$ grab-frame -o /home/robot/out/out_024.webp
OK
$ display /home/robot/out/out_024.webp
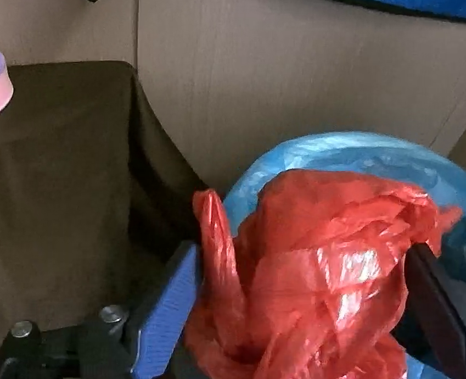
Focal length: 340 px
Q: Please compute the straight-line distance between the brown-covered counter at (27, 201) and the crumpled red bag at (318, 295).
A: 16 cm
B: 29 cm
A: A: 16 cm
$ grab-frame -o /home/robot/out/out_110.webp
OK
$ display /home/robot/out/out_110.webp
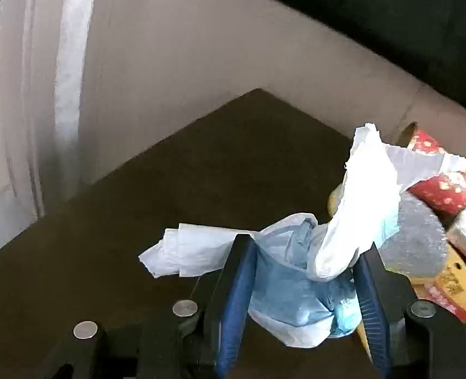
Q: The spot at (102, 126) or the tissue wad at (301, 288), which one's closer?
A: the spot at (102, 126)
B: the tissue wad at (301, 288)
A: B: the tissue wad at (301, 288)
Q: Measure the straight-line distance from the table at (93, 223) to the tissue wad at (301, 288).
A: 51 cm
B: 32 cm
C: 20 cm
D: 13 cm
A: D: 13 cm
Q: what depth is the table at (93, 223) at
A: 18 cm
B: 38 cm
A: A: 18 cm
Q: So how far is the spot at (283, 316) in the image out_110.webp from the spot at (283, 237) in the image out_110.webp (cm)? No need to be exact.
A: 3 cm
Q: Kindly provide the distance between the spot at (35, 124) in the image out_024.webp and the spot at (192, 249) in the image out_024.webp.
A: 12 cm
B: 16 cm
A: B: 16 cm
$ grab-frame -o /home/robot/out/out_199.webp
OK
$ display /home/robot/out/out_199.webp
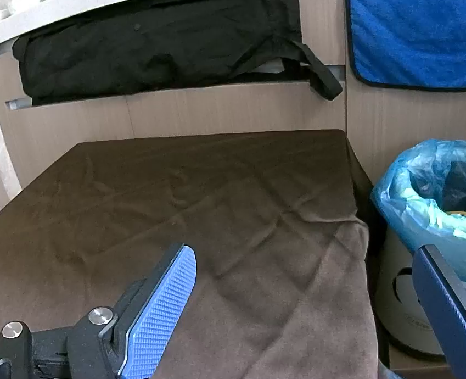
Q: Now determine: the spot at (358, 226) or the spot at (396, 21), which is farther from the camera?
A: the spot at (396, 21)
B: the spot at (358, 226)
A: A: the spot at (396, 21)
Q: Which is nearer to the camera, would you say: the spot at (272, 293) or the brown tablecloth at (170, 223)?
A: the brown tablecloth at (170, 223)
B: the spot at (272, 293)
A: B: the spot at (272, 293)
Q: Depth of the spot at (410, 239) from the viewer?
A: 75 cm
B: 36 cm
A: B: 36 cm
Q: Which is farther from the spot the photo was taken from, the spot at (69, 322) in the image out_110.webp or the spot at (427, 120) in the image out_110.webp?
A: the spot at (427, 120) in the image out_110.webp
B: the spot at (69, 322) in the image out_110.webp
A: A: the spot at (427, 120) in the image out_110.webp
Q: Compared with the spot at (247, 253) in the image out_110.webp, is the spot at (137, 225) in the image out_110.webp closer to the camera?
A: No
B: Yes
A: A: No
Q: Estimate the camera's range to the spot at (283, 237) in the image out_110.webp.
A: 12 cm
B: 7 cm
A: A: 12 cm
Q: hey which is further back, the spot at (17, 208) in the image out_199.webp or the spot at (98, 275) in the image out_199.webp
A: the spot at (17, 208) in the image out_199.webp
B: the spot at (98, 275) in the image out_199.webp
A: A: the spot at (17, 208) in the image out_199.webp
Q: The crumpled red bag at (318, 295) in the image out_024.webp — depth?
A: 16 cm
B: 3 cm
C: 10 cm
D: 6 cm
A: C: 10 cm
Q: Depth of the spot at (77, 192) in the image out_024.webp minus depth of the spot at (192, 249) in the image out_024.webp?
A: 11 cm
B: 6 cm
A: B: 6 cm
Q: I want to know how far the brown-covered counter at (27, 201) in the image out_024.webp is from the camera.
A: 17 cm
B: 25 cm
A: A: 17 cm
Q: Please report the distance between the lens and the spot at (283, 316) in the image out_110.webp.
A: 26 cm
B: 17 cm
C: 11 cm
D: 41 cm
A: C: 11 cm
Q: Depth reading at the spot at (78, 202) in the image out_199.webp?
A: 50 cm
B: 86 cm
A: A: 50 cm
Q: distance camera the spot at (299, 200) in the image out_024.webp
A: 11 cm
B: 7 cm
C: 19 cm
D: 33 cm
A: A: 11 cm
